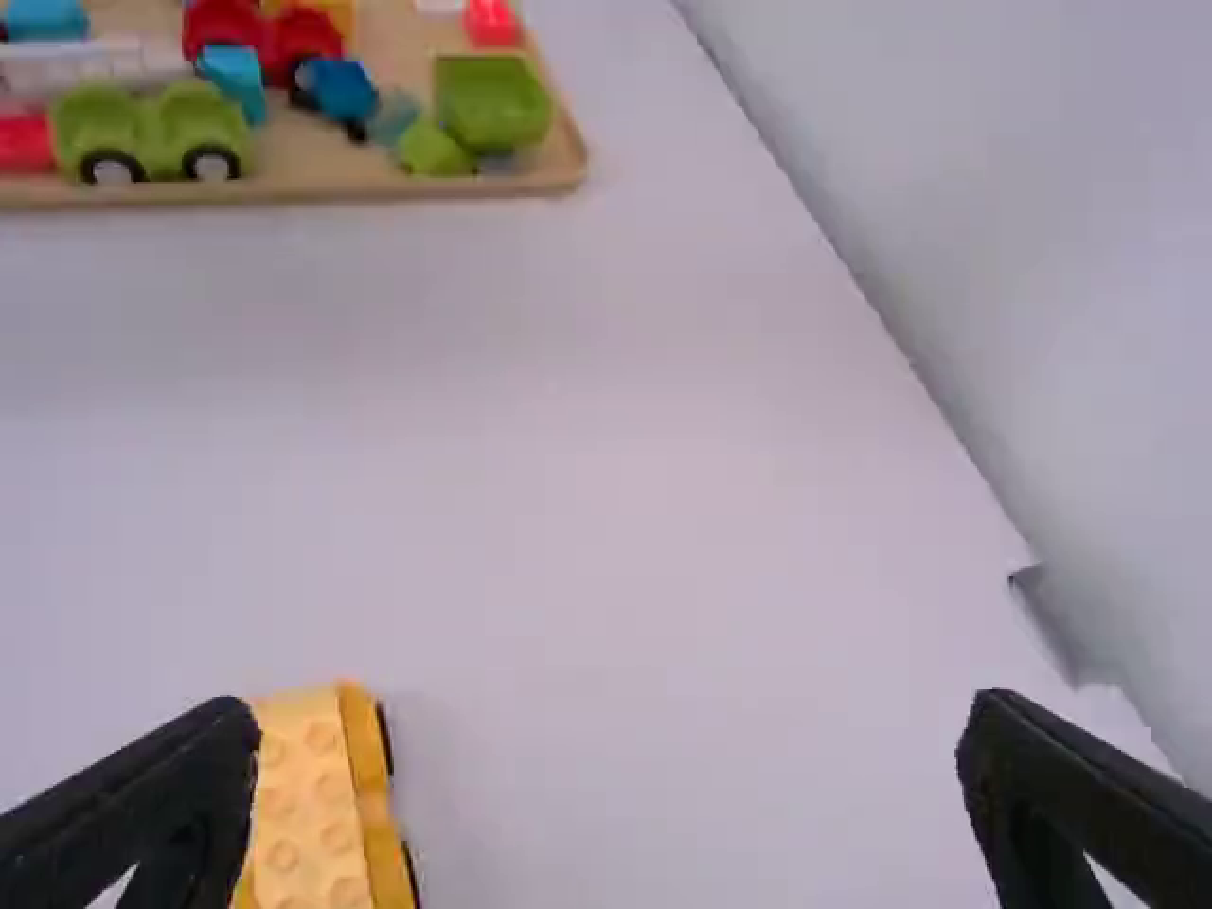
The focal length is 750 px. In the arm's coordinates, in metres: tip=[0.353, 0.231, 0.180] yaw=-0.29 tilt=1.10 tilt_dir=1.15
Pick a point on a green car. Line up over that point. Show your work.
Green car: pixel (116, 137)
Where the gripper would land: (467, 904)
Gap right in the picture ≈ -0.224 m
Gap up in the picture ≈ 0.338 m
Picture right, in the arm's axes = (cos(yaw), sin(yaw)) = (cos(-0.29), sin(-0.29)) = (0.958, -0.286)
Picture up, in the arm's axes = (-sin(yaw), cos(yaw)) = (0.286, 0.958)
Move = gap right · picture right + gap up · picture up = -0.224 · (0.958, -0.286) + 0.338 · (0.286, 0.958) = (-0.118, 0.388) m
Target = tip + move = (0.353, 0.231) + (-0.118, 0.388) = (0.235, 0.619) m
Length of the move = √((-0.118)² + 0.388²) = 0.406 m
Lined up to begin with (within 0.02 m)? 0.406 ≥ 0.02, so no
